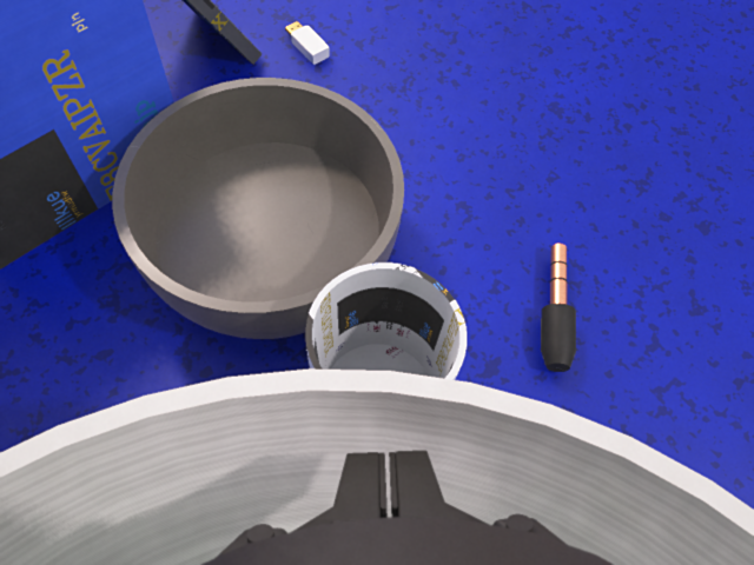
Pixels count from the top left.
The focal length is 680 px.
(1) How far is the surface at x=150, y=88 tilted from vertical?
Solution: about 0°
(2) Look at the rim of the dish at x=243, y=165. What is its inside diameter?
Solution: about 3.8 inches
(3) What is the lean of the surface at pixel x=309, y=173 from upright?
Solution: about 90°
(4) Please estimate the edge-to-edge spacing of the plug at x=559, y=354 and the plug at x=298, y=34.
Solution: about 5.7 inches
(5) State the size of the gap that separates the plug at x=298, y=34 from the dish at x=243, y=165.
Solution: about 2.0 inches
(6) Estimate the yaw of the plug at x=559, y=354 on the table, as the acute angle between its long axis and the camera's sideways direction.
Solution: about 82°
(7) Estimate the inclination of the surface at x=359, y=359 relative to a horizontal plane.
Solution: about 0°
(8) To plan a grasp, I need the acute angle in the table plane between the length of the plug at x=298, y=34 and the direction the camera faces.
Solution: about 42°
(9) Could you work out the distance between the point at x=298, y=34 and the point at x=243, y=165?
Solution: about 3.3 inches
